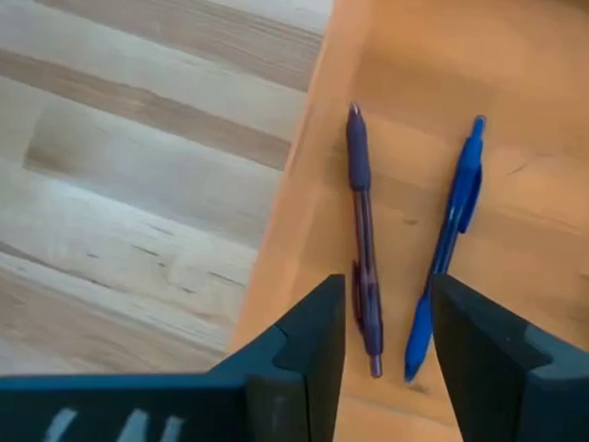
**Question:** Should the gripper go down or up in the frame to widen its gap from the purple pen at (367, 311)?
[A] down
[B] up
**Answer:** B

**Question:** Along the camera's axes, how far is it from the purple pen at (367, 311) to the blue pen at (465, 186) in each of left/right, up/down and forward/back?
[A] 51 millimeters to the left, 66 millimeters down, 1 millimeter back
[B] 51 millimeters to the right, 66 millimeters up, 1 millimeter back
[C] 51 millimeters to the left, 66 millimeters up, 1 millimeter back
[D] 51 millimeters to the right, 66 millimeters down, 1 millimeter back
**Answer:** B

